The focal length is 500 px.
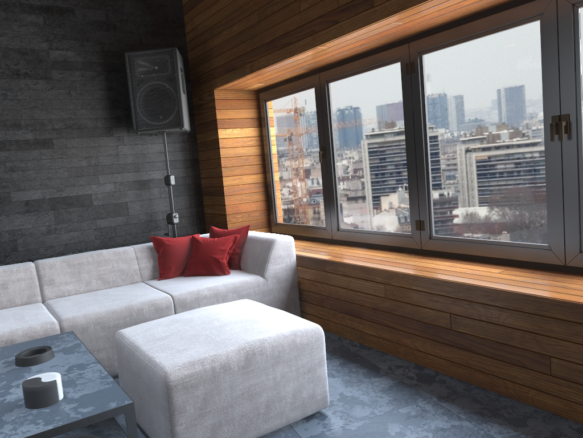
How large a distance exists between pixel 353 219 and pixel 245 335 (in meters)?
1.87

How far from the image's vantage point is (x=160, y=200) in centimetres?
490

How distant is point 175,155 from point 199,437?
133 inches

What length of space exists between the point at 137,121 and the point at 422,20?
2.60 meters

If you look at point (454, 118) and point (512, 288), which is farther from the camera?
point (454, 118)

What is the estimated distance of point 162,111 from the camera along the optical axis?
15.7 feet

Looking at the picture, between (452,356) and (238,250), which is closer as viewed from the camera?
(452,356)

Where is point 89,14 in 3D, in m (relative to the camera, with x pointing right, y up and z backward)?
(-1.79, 1.80, -4.48)

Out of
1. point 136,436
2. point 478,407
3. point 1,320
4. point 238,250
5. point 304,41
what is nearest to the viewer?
point 136,436

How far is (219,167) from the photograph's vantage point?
4.75 meters

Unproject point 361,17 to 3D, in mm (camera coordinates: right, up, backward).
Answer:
(406, 1164, -2936)

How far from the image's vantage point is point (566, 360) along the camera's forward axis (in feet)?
7.14

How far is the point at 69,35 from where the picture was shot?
4397 millimetres

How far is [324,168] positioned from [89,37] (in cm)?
241

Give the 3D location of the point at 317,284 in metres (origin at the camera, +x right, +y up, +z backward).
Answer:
(0.19, -0.48, -3.65)

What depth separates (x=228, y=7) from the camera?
4216 millimetres

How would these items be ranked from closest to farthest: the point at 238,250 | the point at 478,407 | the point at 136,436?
the point at 136,436, the point at 478,407, the point at 238,250

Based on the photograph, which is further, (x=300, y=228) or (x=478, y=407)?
(x=300, y=228)

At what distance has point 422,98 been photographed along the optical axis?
323cm

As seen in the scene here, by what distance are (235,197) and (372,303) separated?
2047 millimetres

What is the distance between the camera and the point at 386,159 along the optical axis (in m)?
3.57

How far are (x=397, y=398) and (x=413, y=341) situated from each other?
0.47 meters

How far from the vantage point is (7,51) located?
4.14m
